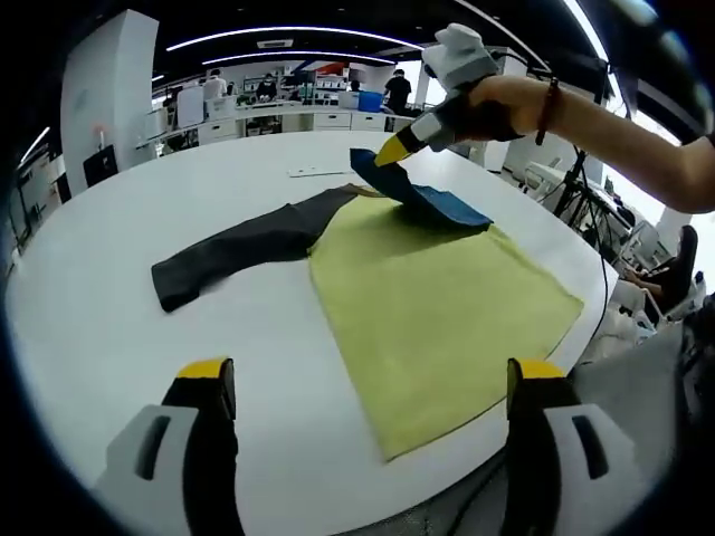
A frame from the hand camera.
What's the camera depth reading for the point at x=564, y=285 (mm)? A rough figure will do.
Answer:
307 millimeters.
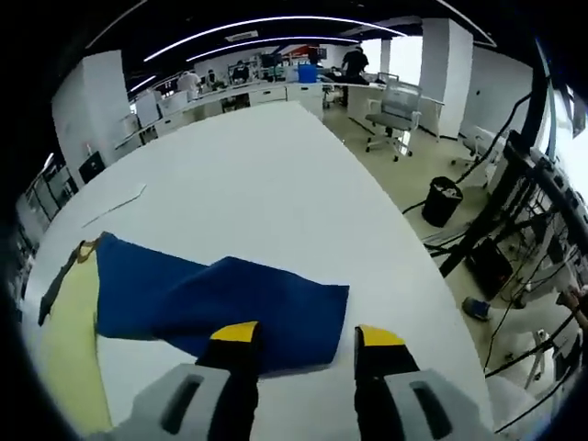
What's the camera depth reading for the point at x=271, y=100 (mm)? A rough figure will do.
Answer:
1718 millimeters.
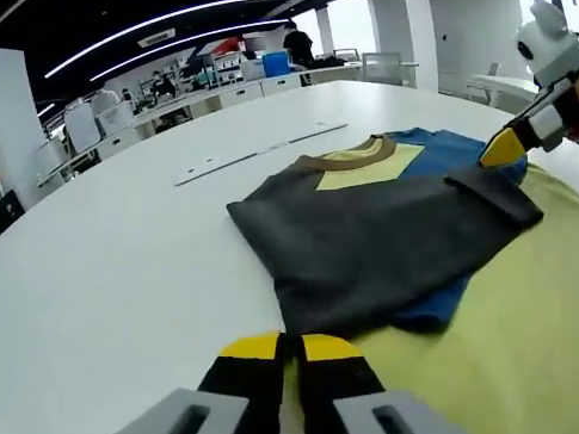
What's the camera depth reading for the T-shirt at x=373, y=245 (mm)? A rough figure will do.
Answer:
157 millimeters.
